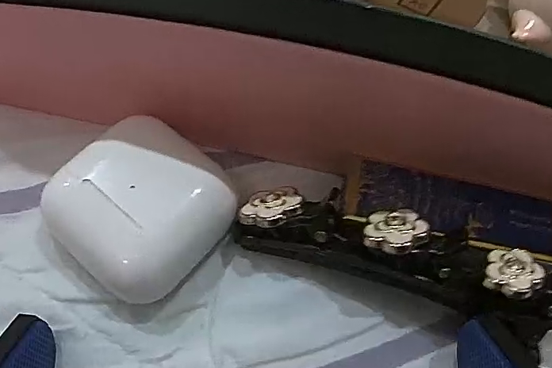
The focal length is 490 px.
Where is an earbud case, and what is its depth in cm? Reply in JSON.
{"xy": [136, 225], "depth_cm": 11.0}
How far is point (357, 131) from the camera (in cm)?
12.0
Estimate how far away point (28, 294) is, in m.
0.116
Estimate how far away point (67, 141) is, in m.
0.140
